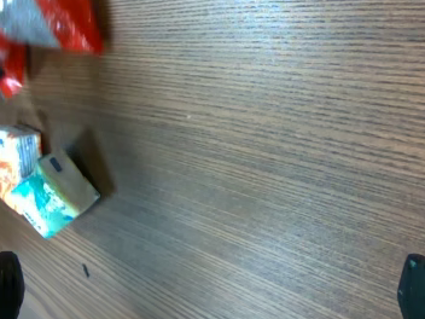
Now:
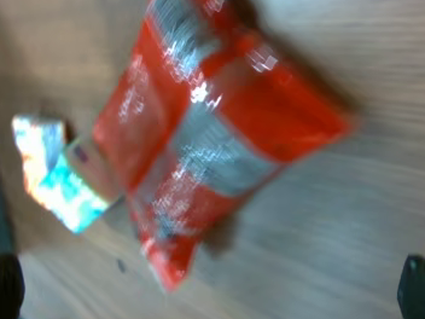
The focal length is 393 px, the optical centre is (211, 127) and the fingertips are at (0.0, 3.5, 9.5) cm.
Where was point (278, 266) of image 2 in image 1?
[224, 270]
